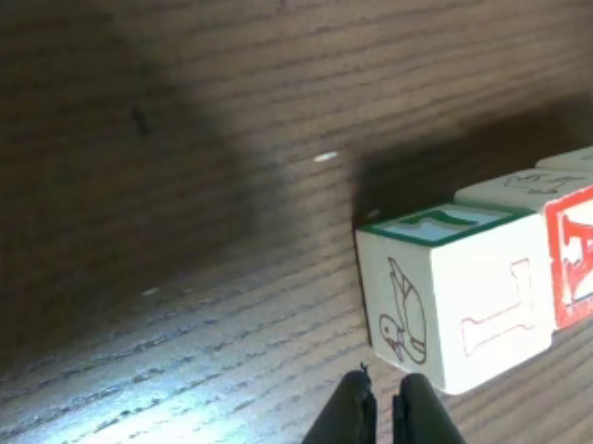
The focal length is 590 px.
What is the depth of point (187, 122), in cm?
11.3
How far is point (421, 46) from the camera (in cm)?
14.2
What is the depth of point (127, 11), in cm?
10.5
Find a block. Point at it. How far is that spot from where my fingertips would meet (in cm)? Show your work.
Where the fingertips would meet: at (378, 403), depth ≈ 9.5 cm
Block: at (456, 260), depth ≈ 11.2 cm
Forward = object depth - fingertip depth = 11.2 - 9.5 = 1.7 cm
Right of the fingertips ≈ 1.5 cm
Down from the fingertips ≈ -2.1 cm
Total distance = √(forward² + right² + down²) = √(1.7² + 1.5² + (-2.1)²) = 3.1 cm
